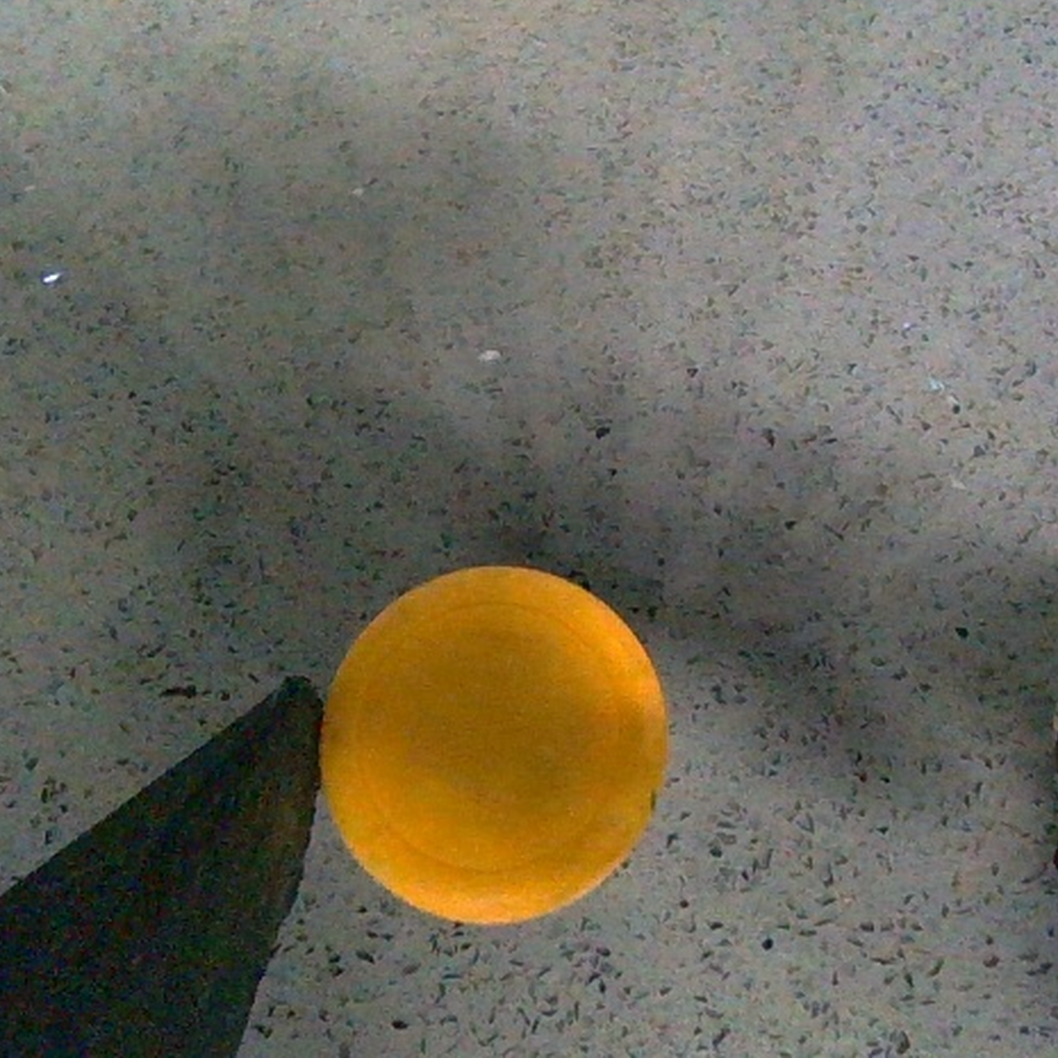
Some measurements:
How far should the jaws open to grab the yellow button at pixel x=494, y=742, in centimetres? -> That'd be about 3.7 cm.
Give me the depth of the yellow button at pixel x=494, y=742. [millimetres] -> Maybe 96 mm.
